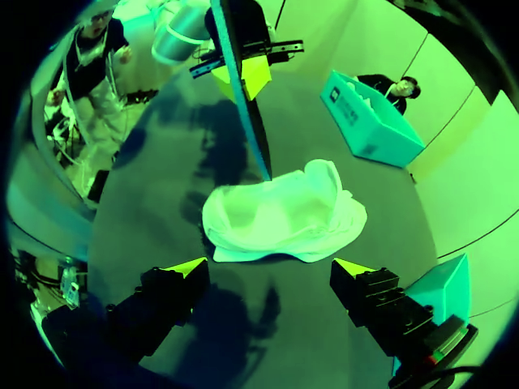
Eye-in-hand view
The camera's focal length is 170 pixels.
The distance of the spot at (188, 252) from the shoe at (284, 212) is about 161 millimetres.
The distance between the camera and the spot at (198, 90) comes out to 460 millimetres.
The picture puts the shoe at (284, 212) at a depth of 230 millimetres.
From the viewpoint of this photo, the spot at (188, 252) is 240 millimetres away.
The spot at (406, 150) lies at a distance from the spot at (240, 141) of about 536 millimetres.
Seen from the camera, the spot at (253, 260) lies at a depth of 259 millimetres.
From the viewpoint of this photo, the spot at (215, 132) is 373 millimetres away.
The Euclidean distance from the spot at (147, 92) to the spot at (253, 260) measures 2449 millimetres.
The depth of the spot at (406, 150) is 431 millimetres.
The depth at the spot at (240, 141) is 376 millimetres.
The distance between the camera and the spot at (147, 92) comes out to 1449 millimetres.
